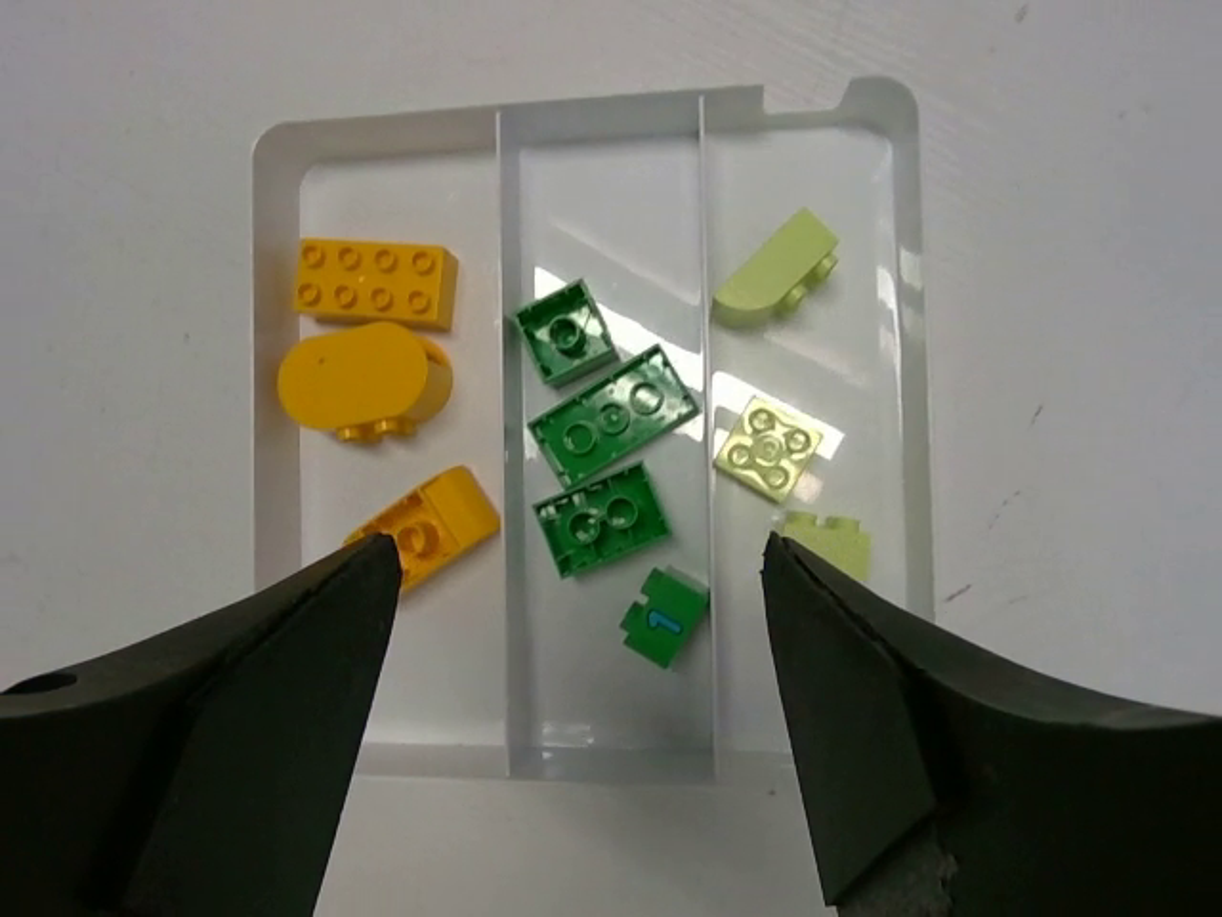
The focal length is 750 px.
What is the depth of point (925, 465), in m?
0.301
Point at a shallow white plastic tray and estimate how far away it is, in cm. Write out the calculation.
Location: (642, 195)
Edge pixels: (578, 100), (601, 780)
Span in pixels = √((601 − 578)² + (780 − 100)²) = 680 px
Actual span ≈ 27.7 cm
Depth = focal length × actual span ÷ span in pixels = 750 × 27.7 ÷ 680 = 30.6 cm
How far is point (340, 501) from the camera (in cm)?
32.9
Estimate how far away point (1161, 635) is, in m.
0.292
